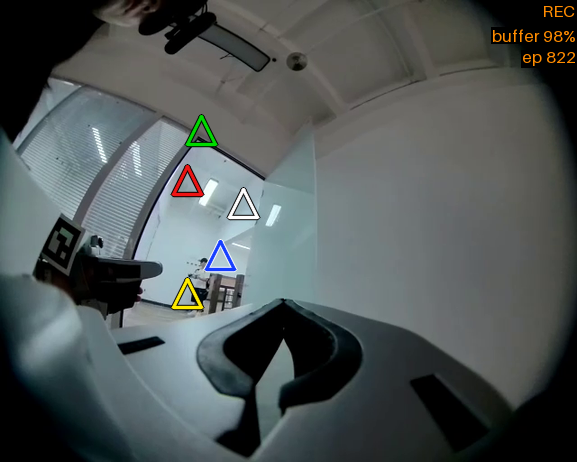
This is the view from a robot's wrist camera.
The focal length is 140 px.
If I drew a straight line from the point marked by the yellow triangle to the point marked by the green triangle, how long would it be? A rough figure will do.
Around 14 ft.

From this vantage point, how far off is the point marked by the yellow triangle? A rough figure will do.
Around 11 ft.

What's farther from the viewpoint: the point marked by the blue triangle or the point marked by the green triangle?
The point marked by the blue triangle.

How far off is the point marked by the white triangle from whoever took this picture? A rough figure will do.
Around 11 ft.

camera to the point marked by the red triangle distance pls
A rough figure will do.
Around 11 ft.

